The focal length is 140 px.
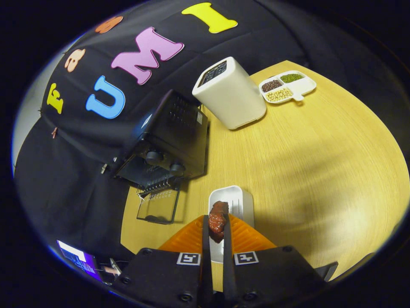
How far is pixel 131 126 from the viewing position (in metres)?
0.86

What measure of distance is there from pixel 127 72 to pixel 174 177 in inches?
28.71

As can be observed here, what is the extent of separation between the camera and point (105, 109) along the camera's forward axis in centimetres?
72.3

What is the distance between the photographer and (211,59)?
53.7 cm

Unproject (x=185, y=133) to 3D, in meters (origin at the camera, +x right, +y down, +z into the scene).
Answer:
(-0.048, -0.060, 0.346)

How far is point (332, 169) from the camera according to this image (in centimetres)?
15.4

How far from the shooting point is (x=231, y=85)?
252 mm

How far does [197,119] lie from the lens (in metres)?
0.42

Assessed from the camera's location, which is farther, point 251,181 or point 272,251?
point 251,181

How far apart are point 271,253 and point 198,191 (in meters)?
0.30

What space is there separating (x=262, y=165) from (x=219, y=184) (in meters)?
0.11

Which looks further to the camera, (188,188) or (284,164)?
(188,188)

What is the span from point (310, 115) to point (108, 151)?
1309 millimetres

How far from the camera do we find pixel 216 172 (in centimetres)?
33.8

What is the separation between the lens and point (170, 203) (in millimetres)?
402

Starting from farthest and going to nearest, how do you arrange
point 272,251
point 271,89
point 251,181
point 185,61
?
point 185,61
point 271,89
point 251,181
point 272,251

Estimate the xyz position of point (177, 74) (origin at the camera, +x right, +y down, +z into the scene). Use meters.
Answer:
(-0.150, -0.472, 0.607)

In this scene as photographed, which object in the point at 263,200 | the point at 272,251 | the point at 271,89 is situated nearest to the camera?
the point at 272,251

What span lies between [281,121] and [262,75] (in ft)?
0.99

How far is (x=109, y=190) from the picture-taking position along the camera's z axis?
0.89 meters

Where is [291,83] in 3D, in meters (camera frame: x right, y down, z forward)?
(0.228, -0.222, 0.276)

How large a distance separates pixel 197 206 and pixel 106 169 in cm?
103.5
